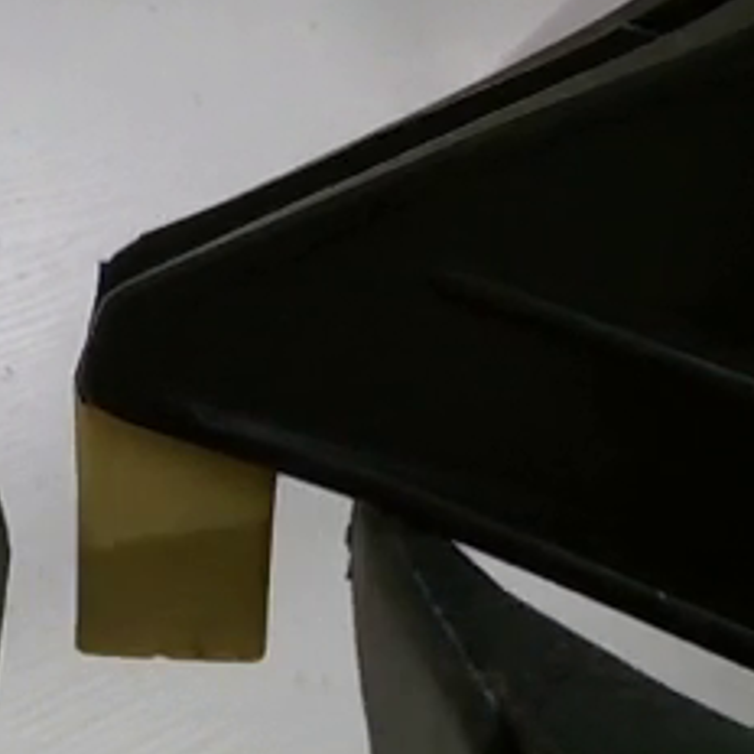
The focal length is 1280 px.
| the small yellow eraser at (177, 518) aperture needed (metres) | 0.020 |
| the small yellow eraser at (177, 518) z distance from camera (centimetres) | 13.3 |
